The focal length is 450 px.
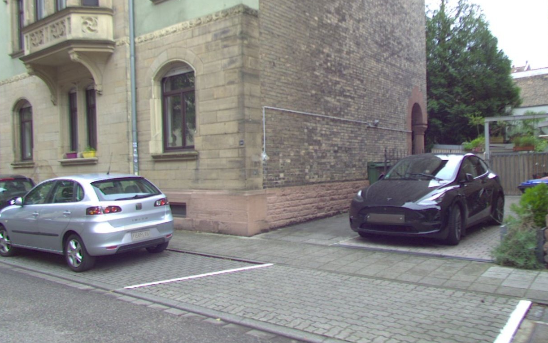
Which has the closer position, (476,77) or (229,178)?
(229,178)

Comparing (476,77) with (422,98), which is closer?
(422,98)

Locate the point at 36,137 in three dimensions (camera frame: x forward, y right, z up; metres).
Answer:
(14.85, -7.65, 1.06)

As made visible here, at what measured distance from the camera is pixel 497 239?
7.68m

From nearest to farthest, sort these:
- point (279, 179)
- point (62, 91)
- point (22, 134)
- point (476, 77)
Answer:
point (279, 179)
point (62, 91)
point (22, 134)
point (476, 77)

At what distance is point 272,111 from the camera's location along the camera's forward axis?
9.71m

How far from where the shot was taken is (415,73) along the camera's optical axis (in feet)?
58.5

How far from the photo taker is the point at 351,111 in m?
12.5

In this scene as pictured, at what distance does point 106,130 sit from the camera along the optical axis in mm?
11890

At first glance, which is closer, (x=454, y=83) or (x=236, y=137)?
(x=236, y=137)

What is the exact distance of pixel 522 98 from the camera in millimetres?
25843

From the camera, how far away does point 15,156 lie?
629 inches

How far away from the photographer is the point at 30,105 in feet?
50.8

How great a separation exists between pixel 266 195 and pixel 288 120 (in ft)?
6.10

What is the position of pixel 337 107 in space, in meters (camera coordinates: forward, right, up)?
(11.95, 1.73, 1.68)

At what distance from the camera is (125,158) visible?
11396 mm

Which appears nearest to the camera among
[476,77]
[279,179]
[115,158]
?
[279,179]

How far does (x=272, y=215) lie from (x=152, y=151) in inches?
139

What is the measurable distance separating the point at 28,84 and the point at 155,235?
412 inches

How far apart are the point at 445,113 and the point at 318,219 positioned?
16.1m

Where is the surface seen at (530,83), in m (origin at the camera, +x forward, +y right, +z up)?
(51.13, 30.24, 10.08)

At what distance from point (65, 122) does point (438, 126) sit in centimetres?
1829

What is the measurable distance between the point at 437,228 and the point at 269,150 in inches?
156
